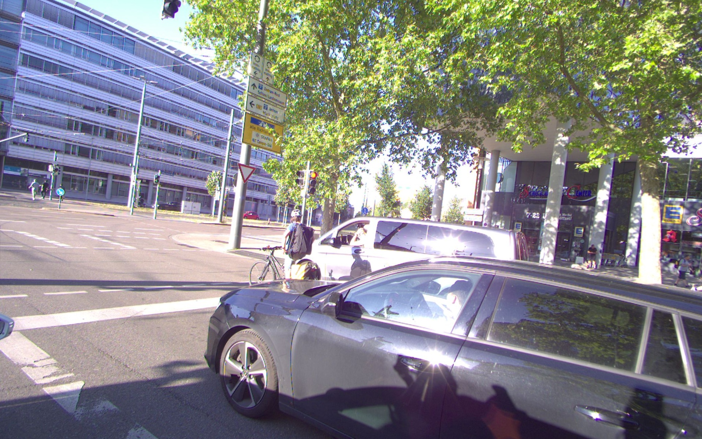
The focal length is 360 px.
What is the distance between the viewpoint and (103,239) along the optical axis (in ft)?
42.5

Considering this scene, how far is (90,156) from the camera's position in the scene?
51.8 metres

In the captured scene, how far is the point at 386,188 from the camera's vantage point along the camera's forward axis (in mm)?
38115

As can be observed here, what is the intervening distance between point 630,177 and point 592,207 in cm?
1071

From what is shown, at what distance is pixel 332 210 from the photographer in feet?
58.5

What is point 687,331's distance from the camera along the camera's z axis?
1.68 m

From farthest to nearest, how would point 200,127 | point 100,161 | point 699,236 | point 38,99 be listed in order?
point 200,127 → point 100,161 → point 38,99 → point 699,236

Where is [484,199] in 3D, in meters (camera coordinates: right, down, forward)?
(14.57, -3.22, 39.92)

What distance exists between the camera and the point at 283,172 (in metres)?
17.4

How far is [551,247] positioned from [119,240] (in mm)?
23207

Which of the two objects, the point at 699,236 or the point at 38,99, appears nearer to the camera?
the point at 699,236

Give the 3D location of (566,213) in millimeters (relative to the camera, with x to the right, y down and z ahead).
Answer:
(18736, -1327, 31610)

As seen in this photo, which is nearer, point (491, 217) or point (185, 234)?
point (185, 234)

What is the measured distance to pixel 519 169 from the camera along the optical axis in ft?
125

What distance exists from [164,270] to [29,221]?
11.1 metres

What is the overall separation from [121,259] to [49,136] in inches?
2120

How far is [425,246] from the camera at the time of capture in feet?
22.2

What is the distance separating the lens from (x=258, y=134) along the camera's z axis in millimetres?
14833

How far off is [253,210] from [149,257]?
70998 millimetres

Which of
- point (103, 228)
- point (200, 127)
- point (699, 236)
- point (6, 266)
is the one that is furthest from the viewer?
point (200, 127)

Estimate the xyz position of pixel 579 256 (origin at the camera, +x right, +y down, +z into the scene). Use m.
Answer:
(17.01, 1.95, 27.08)

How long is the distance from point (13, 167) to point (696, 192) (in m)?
76.1

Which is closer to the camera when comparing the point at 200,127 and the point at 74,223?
the point at 74,223
